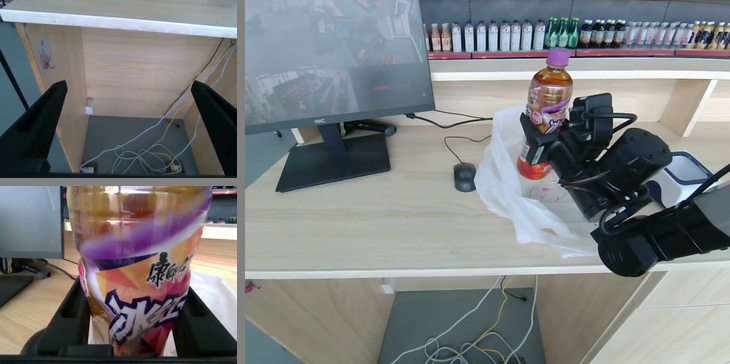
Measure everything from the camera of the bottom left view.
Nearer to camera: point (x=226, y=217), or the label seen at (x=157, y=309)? Pretty sure it's the label seen at (x=157, y=309).
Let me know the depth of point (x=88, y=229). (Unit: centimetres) It's about 6.5cm away.
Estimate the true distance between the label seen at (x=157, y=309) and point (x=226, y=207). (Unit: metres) Somewhere around 1.820m.
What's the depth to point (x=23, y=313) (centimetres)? It's about 33.9cm away.
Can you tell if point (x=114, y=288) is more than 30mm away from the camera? Yes.
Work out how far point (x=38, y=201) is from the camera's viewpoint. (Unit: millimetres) Point (x=38, y=201) sits about 344mm away.
